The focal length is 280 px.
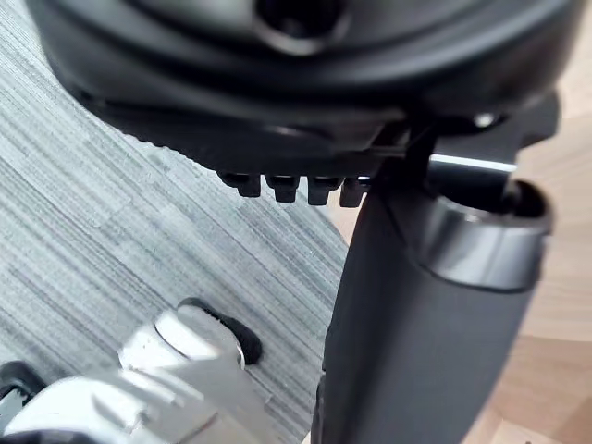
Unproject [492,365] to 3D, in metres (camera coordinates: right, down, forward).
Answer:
(0.032, 0.023, 0.049)

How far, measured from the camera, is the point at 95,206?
53.7cm

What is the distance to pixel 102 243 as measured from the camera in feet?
1.74

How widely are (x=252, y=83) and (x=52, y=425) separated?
21.0 cm

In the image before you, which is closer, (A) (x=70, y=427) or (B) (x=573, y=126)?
(A) (x=70, y=427)

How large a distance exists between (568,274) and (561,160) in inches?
4.86

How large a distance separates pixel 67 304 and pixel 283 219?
0.44m

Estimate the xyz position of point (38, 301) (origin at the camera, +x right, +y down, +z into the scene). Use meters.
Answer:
(-0.481, 0.116, 0.487)

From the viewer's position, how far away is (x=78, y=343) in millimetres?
497

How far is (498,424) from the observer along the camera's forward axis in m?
0.63

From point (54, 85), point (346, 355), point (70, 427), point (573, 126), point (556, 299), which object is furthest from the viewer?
point (54, 85)

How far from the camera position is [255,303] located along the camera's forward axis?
23.75 inches

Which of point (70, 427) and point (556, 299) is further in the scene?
point (556, 299)

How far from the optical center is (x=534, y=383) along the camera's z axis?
424mm

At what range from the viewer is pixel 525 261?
0.143 ft

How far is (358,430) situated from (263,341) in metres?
0.58

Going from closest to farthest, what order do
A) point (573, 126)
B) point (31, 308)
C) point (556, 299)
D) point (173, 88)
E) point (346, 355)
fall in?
point (173, 88)
point (346, 355)
point (573, 126)
point (556, 299)
point (31, 308)

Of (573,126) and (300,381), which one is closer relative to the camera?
(573,126)

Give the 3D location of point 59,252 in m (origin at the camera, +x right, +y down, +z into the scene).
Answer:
(-0.459, 0.029, 0.508)

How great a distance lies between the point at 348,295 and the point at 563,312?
0.37 meters

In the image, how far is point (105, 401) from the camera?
161mm

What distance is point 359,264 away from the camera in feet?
0.21

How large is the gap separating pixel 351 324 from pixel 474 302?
1.03 inches
